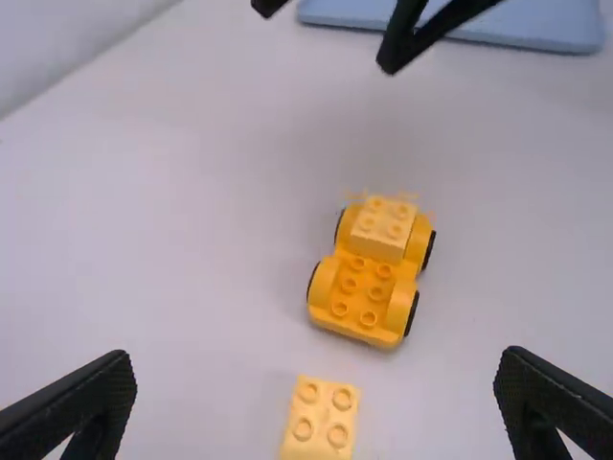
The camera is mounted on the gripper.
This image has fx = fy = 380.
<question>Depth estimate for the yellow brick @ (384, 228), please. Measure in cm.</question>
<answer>Around 21.3 centimeters.</answer>
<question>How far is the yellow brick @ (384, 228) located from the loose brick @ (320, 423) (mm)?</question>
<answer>Looks like 106 millimeters.</answer>
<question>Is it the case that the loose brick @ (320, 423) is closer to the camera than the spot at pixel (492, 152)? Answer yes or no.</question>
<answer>yes</answer>
